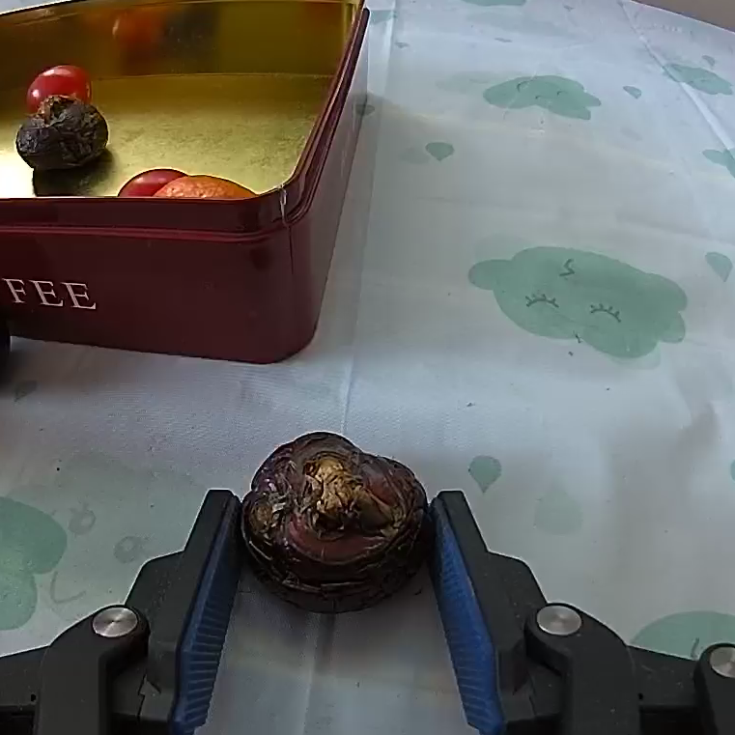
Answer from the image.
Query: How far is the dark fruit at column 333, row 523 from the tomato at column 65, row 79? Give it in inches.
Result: Approximately 9.3 inches.
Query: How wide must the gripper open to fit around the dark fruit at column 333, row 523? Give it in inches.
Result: Approximately 1.4 inches.
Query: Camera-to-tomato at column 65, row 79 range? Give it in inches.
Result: Approximately 9.1 inches.
